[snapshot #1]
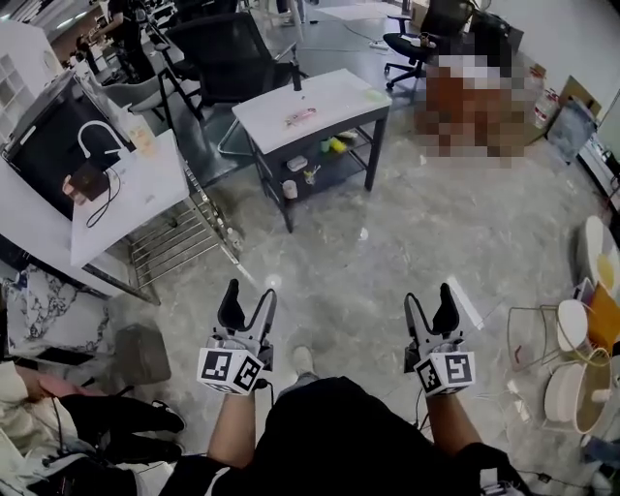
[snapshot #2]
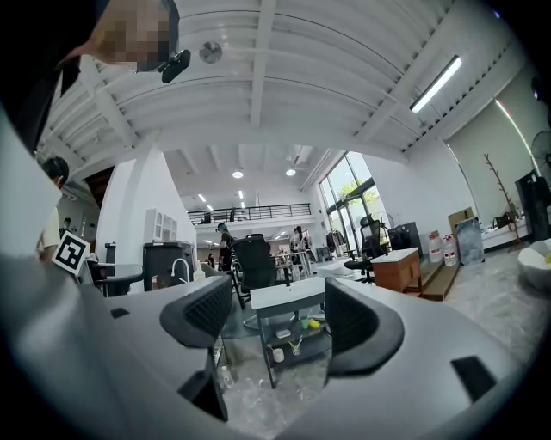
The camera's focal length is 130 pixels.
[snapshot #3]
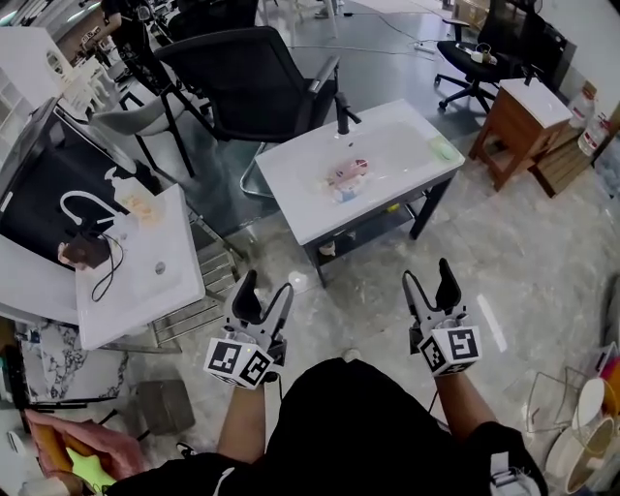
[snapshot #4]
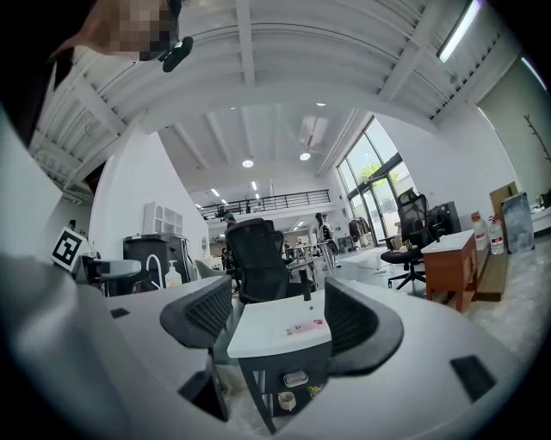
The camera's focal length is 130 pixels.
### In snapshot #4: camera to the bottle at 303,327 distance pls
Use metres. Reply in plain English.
Measured from the camera, the bottle at 303,327 is 0.39 m away.

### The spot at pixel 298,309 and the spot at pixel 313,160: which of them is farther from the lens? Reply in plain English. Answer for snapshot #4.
Of the two, the spot at pixel 298,309 and the spot at pixel 313,160, the farther is the spot at pixel 313,160.

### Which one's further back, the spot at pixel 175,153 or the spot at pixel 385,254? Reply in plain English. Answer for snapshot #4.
Given the spot at pixel 175,153 and the spot at pixel 385,254, the farther one from the lens is the spot at pixel 175,153.

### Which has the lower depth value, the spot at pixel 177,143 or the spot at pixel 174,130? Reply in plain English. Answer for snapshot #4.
Between the spot at pixel 177,143 and the spot at pixel 174,130, the one that comes first in depth is the spot at pixel 174,130.

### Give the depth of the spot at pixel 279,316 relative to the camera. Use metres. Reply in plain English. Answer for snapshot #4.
From the look of it, the spot at pixel 279,316 is 0.50 m from the camera.

